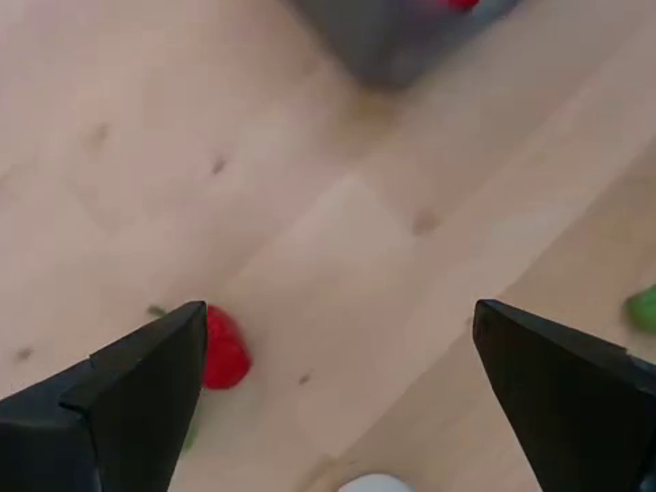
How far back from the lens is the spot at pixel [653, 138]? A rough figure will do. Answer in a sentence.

The spot at pixel [653, 138] is at a depth of 245 millimeters.

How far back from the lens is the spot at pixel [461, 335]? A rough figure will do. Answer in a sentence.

The spot at pixel [461, 335] is at a depth of 214 millimeters.

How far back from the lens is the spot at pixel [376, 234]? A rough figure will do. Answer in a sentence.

The spot at pixel [376, 234] is at a depth of 207 millimeters.

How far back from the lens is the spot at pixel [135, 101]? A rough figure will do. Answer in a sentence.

The spot at pixel [135, 101] is at a depth of 185 millimeters.

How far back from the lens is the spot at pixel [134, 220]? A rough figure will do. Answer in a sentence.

The spot at pixel [134, 220] is at a depth of 182 millimeters.

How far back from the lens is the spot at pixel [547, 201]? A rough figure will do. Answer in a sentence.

The spot at pixel [547, 201] is at a depth of 228 millimeters.

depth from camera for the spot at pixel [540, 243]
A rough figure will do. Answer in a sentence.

The spot at pixel [540, 243] is at a depth of 226 millimeters.

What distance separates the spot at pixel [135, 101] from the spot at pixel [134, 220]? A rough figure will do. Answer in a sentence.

The distance from the spot at pixel [135, 101] to the spot at pixel [134, 220] is 51 millimeters.

